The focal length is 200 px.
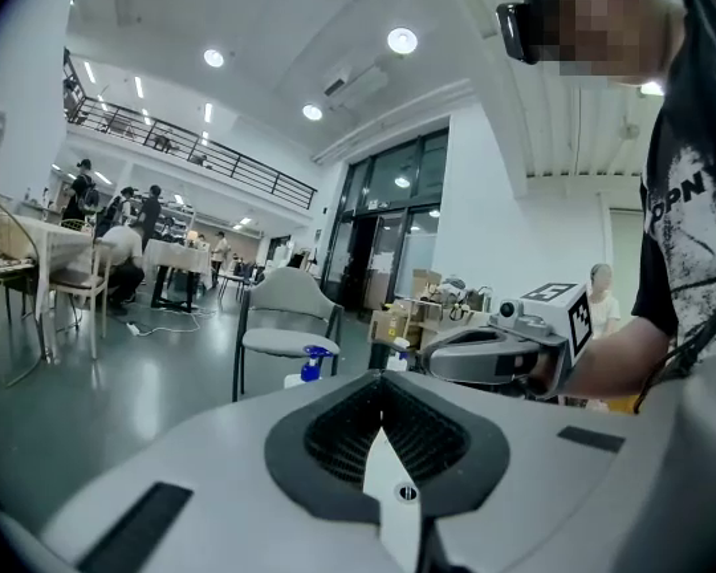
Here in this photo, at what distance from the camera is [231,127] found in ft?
14.128

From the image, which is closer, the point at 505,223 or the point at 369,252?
the point at 505,223

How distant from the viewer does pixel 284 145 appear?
528.4 centimetres

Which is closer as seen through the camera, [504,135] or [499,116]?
[499,116]

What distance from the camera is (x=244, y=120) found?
443.3 centimetres

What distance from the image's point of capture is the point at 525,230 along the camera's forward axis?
196.0cm

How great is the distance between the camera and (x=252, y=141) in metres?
4.719

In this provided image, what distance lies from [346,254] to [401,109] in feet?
11.688

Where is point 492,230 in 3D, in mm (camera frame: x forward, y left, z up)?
(2285, -1809, 749)

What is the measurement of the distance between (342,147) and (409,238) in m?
3.655

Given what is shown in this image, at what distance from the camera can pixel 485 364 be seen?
14.2 centimetres

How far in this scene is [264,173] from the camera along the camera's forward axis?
16.635 ft

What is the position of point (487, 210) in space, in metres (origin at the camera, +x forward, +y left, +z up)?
(2.350, -1.806, 1.063)

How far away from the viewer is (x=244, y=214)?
588.2 cm

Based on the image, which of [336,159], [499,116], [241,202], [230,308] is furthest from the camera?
[336,159]

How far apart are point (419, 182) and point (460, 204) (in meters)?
1.490

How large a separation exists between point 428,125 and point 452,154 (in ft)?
4.341

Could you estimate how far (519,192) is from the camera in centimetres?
195.2

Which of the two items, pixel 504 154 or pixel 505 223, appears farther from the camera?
pixel 505 223

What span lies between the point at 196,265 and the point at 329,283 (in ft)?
9.786

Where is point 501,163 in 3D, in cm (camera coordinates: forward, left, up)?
(218.7, -208.8, 179.5)

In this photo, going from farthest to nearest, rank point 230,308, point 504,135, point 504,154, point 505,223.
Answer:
point 230,308 → point 505,223 → point 504,154 → point 504,135

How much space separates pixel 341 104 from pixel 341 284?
4.517m
